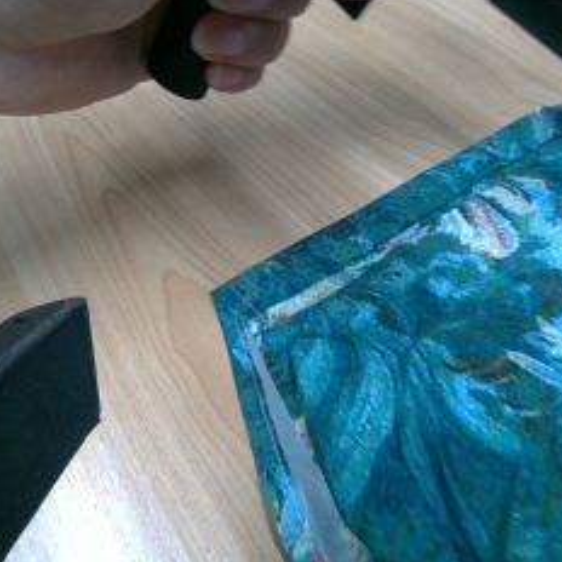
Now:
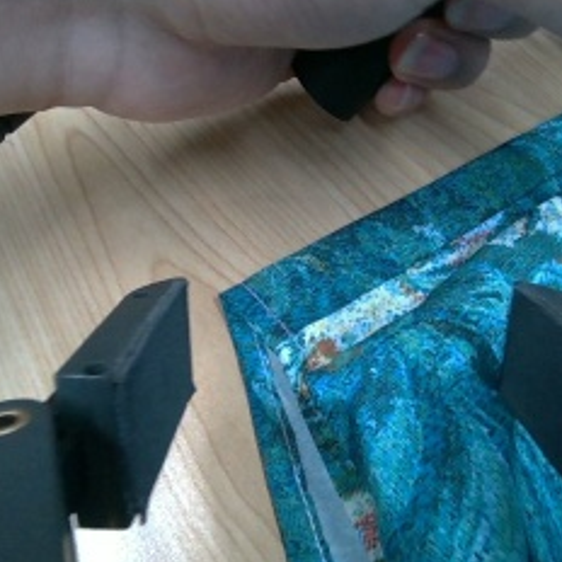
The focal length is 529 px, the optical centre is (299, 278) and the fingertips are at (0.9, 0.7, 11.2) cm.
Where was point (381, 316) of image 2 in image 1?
[322, 298]
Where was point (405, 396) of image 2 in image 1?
[324, 337]
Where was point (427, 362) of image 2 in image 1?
[342, 318]
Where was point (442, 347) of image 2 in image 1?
[353, 308]
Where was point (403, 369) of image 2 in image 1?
[325, 323]
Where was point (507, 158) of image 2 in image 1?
[421, 184]
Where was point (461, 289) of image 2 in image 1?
[373, 272]
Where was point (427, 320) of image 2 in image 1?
[345, 293]
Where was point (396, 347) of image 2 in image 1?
[322, 311]
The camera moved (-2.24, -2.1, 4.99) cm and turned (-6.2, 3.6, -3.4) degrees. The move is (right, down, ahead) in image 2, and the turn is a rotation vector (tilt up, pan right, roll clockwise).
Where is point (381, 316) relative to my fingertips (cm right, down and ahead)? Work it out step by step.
Match in image 1: (322, 298)
Lens distortion: small
With the camera's turn undone = (322, 298) rotated by (6.2, -3.6, 3.4) degrees = (289, 241)
Parallax in x = 289 - 381 = -92 px
Pixels from centre = 289 - 299 = -10 px
Depth = (focal length × move right - pixels from centre × move ahead) / parallax = (529 × (-2.24) - (-10) × 4.99) / (-92) = (-1184.96 - (-49.9)) / (-92) = -1135.06 / (-92) = 12.3 cm
Right of the camera = (x - centre x) × depth / focal length = (381 - 299) × 12.3 / 529 = 1.9 cm
Down from the camera = (y - centre y) × depth / focal length = (316 - 278) × 12.3 / 529 = 0.9 cm
Offset = (right, down, depth) - fingertips = (1.9, 0.9, 12.3) - (0.9, 0.7, 11.2) = (1.0, 0.2, 1.1) cm
Between the fingers? maybe
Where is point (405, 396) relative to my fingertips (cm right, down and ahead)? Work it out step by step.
Match in image 1: (324, 337)
Lens distortion: small
With the camera's turn undone = (324, 337) rotated by (6.2, -3.6, 3.4) degrees = (289, 280)
Parallax in x = 289 - 405 = -116 px
Pixels from centre = 289 - 299 = -10 px
Depth = (focal length × move right - pixels from centre × move ahead) / parallax = (529 × (-2.24) - (-10) × 4.99) / (-116) = (-1184.96 - (-49.9)) / (-116) = -1135.06 / (-116) = 9.8 cm
Right of the camera = (x - centre x) × depth / focal length = (405 - 299) × 9.8 / 529 = 2.0 cm
Down from the camera = (y - centre y) × depth / focal length = (396 - 278) × 9.8 / 529 = 2.2 cm
Offset = (right, down, depth) - fingertips = (2.0, 2.2, 9.8) - (0.9, 0.7, 11.2) = (1.1, 1.5, -1.4) cm
Between the fingers? yes
